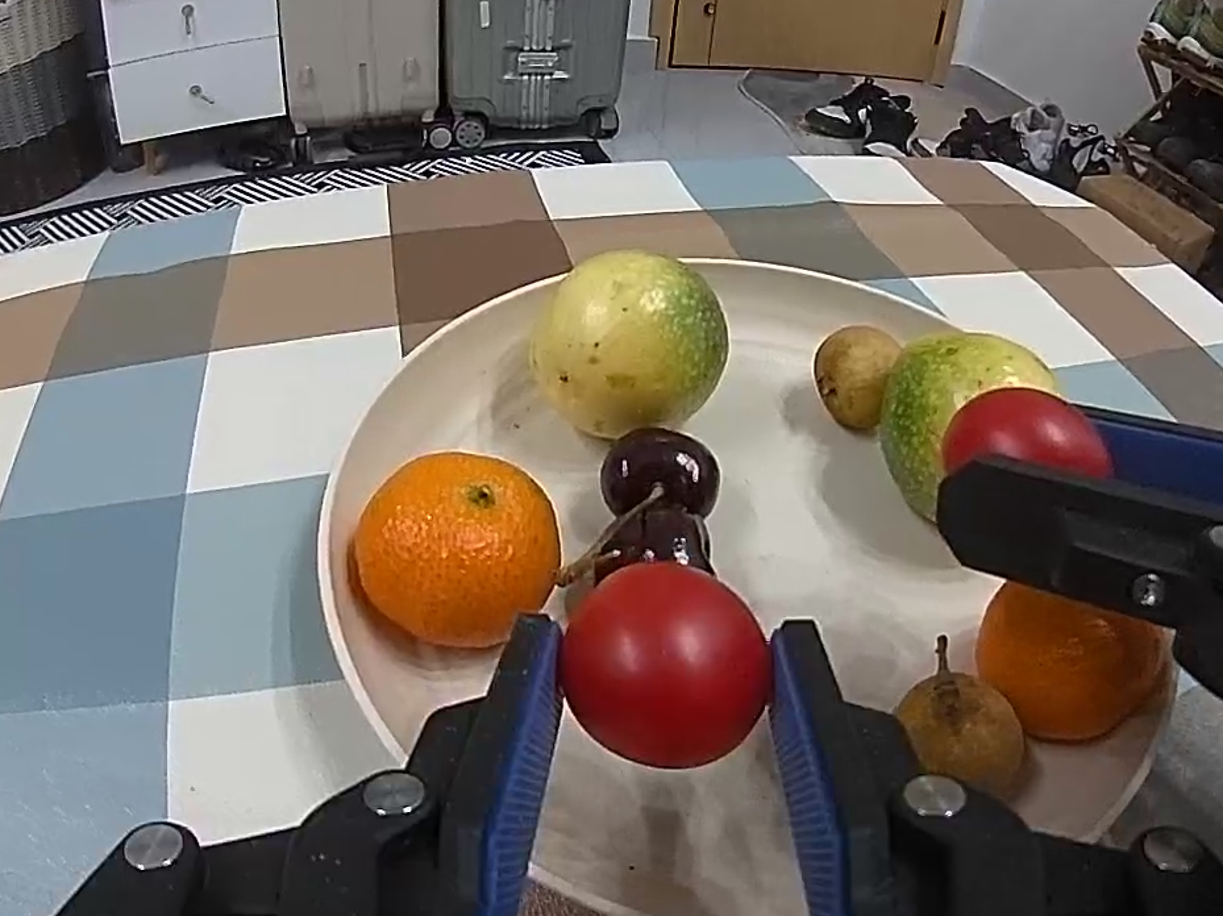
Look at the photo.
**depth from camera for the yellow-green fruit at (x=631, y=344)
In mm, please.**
It's roughly 187 mm from the lens.

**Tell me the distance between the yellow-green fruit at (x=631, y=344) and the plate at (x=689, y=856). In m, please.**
Straight line: 0.11 m.

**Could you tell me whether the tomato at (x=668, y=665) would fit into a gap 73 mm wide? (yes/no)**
yes

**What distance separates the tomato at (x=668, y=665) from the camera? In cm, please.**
Its depth is about 11 cm.

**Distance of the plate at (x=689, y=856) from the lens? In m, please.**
The camera is 0.13 m from the plate at (x=689, y=856).

